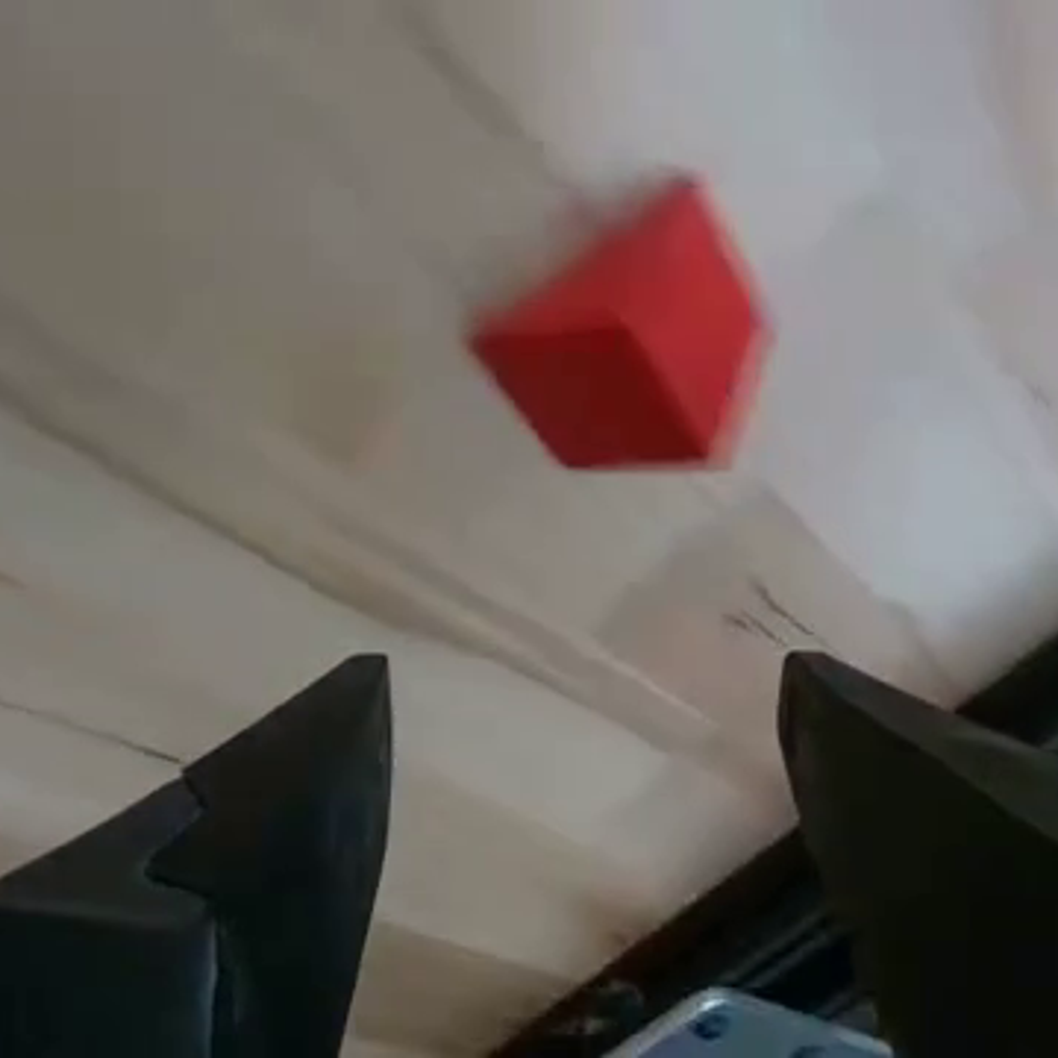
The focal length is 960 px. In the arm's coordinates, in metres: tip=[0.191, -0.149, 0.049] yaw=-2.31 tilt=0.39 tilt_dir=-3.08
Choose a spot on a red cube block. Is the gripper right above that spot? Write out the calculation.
Red cube block: at (618, 354)
Where the gripper would land: (477, 445)
Error right in the image: about 0.016 m
Error up in the image: about 0.021 m
Image right, in the arm's axes = (cos(yaw), sin(yaw)) = (cos(-2.31), sin(-2.31)) = (-0.674, -0.739)
Image up, in the arm's axes = (-sin(yaw), cos(yaw)) = (0.739, -0.674)
Move = error right * image right + error up * image up = 0.016 * (-0.674, -0.739) + 0.021 * (0.739, -0.674) = (0.005, -0.026) m
Target = tip + move = (0.191, -0.149) + (0.005, -0.026) = (0.196, -0.175) m
Length of the move = sqrt(0.005^2 + (-0.026)^2) = 0.026 m
Lined up (within 0.02 m)? 0.026 >= 0.02, so no
